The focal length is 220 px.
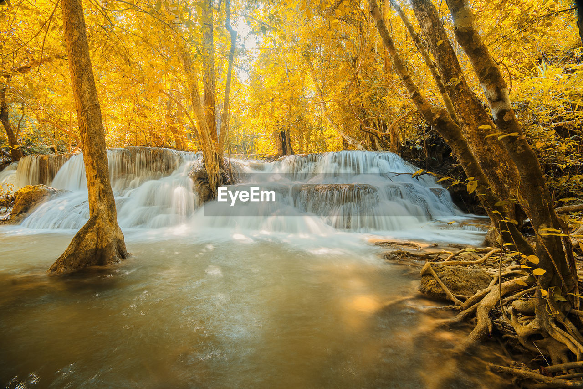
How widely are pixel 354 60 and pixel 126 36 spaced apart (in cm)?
718

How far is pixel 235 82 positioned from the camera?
13219 millimetres

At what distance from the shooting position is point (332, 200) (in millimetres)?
7871

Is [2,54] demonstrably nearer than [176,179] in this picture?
Yes

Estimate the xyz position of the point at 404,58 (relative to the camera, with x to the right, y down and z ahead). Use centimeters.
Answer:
(476, -570, 943)

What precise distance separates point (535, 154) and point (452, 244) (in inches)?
164

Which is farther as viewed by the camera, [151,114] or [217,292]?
[151,114]

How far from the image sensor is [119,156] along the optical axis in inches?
432

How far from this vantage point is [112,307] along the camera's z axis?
258 cm

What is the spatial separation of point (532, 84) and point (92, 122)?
23.1 ft

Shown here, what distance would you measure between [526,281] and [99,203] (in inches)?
225

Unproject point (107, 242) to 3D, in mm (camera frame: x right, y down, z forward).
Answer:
(-3136, 822, 3820)

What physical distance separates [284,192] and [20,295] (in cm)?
682

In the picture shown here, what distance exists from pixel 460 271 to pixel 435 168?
9622mm

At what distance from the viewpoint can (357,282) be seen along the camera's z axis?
3285mm

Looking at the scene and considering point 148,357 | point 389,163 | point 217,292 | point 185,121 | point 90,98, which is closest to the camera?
point 148,357

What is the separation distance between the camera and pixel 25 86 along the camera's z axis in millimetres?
7898

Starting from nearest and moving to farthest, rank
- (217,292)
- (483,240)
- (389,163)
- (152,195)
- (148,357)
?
1. (148,357)
2. (217,292)
3. (483,240)
4. (152,195)
5. (389,163)

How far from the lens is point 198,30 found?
12.9 ft

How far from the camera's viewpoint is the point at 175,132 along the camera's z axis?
15.4 meters

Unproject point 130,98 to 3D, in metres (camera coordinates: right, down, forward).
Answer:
(-5.85, -3.48, 8.13)

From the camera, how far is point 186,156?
12516mm
